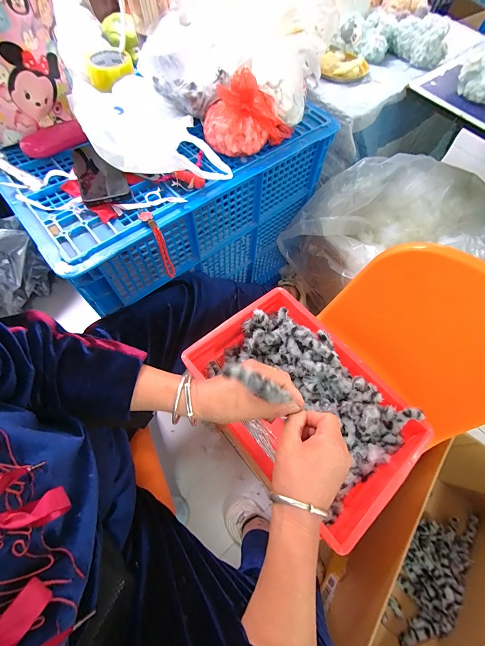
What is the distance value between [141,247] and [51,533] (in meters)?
0.41

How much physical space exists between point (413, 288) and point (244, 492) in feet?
2.13

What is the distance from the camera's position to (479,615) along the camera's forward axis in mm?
593

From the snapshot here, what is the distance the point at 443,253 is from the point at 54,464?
0.53 metres

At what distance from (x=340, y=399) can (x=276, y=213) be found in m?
0.48

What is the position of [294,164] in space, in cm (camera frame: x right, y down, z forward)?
(11.5, -35.2, 62.9)

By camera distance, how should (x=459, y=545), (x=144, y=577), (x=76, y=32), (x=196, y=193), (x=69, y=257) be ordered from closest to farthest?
(x=144, y=577)
(x=69, y=257)
(x=196, y=193)
(x=76, y=32)
(x=459, y=545)

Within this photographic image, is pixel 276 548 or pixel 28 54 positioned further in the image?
pixel 28 54

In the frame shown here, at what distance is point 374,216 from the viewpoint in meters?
0.78

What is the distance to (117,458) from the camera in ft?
1.32

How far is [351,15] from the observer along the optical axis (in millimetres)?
704

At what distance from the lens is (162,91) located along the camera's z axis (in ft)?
1.74

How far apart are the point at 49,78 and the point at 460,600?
1.35 meters

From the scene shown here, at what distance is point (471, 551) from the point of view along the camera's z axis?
2.228 ft

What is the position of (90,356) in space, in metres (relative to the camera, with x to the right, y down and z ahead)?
(-0.183, 0.040, 0.340)

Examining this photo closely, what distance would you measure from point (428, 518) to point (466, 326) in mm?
585

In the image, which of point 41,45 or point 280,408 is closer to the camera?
point 280,408

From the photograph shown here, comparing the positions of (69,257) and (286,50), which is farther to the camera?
(286,50)

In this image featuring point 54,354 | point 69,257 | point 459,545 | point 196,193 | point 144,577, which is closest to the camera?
point 54,354

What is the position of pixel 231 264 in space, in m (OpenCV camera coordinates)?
(-0.030, -0.156, 0.759)

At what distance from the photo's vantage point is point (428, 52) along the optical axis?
0.67m

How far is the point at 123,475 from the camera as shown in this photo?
399 millimetres

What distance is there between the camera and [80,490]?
0.28 meters
